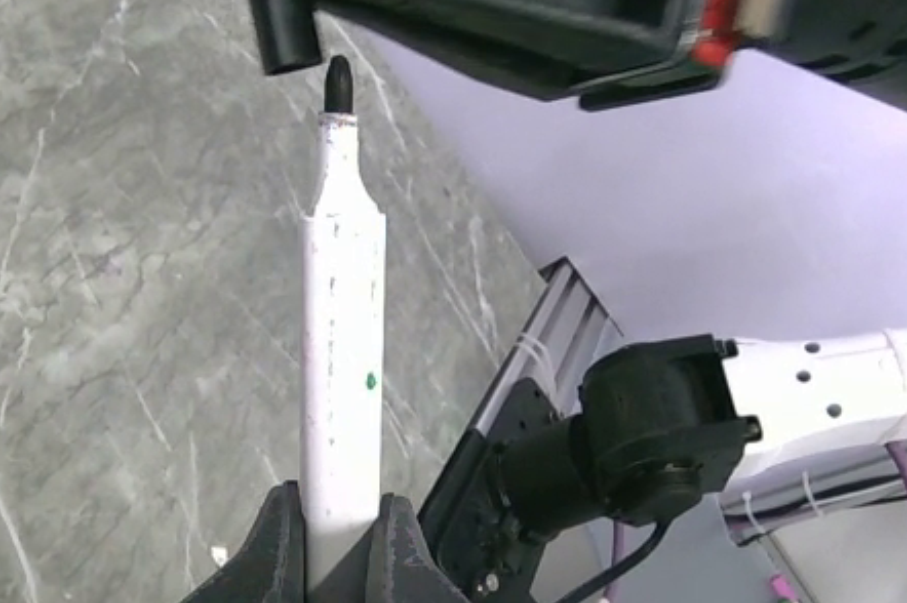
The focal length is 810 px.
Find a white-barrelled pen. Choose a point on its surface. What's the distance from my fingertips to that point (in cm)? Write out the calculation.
Where the fingertips would meet: pixel (353, 511), depth ~ 14.9 cm
White-barrelled pen: pixel (343, 230), depth ~ 10.8 cm
Forward = object depth - fingertip depth = 10.8 - 14.9 = -4.1 cm
Right of the fingertips ~ 0.0 cm
Down from the fingertips ~ -4.2 cm
Total distance = sqrt(forward**2 + right**2 + down**2) = sqrt((-4.1)**2 + 0.0**2 + (-4.2)**2) = 5.9 cm
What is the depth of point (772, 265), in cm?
65.8
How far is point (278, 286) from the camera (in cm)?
43.6
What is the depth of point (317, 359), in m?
0.114
